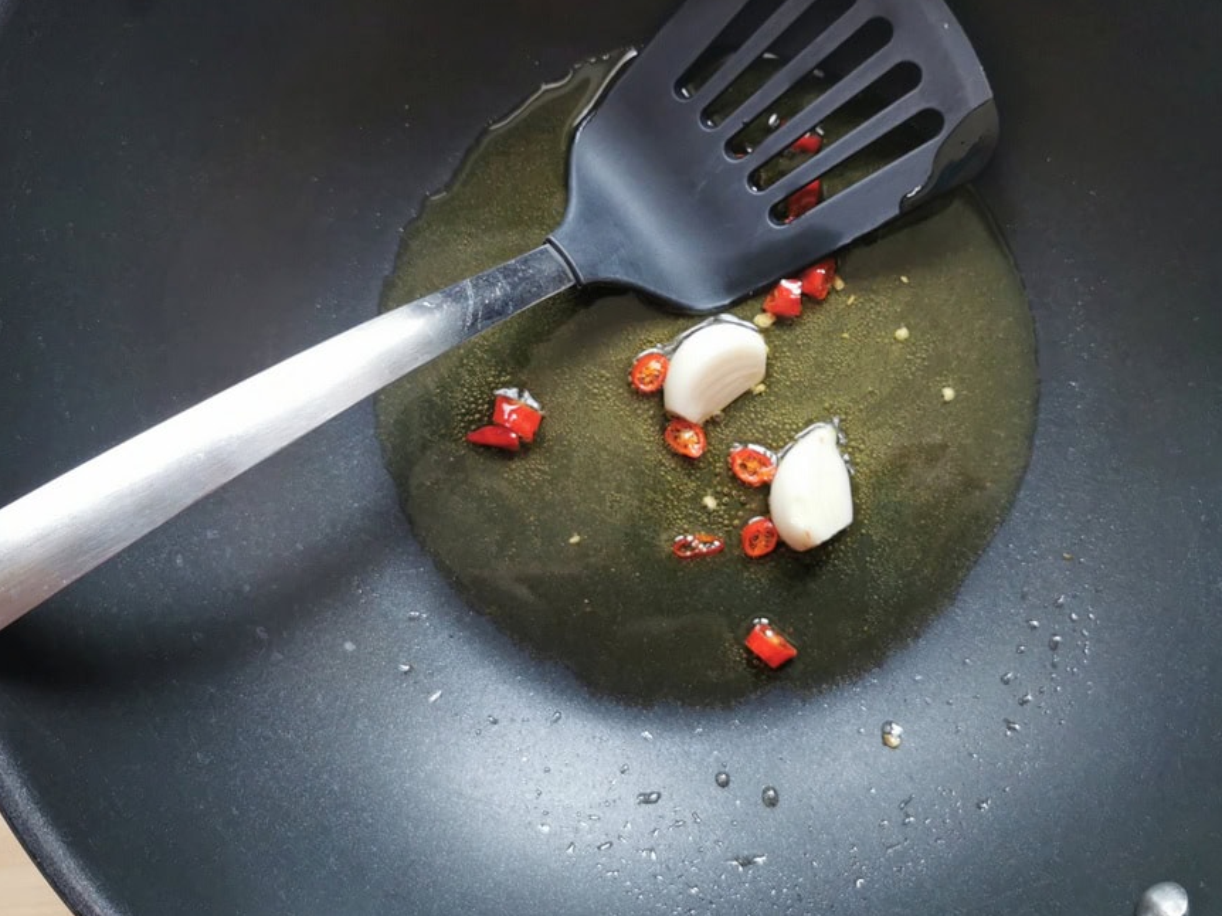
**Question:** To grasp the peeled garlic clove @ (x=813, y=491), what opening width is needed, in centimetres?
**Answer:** 1.8 cm

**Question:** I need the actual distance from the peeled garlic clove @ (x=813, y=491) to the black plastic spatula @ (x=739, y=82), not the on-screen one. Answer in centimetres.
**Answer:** 9.5 cm

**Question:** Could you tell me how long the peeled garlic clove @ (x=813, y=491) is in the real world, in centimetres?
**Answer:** 2.8 cm

